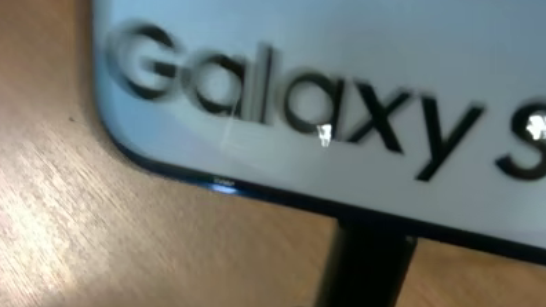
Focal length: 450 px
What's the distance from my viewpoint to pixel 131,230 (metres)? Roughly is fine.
The distance between the camera and pixel 131,230 comes out to 0.34 meters.

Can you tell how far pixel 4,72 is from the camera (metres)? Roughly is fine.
Pixel 4,72 appears at a camera distance of 0.42 meters.

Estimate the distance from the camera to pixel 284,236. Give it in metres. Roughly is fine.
The camera sees pixel 284,236 at a depth of 0.30 meters.

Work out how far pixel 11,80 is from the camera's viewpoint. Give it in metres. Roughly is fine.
Pixel 11,80 sits 0.42 meters from the camera.

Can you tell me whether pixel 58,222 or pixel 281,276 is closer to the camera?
Comparing pixel 58,222 with pixel 281,276, the nearer to the camera is pixel 281,276.

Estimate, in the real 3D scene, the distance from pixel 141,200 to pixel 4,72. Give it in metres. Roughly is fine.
A string stretched from pixel 141,200 to pixel 4,72 would measure 0.19 meters.

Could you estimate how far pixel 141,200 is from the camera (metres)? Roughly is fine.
The distance from the camera to pixel 141,200 is 0.34 meters.

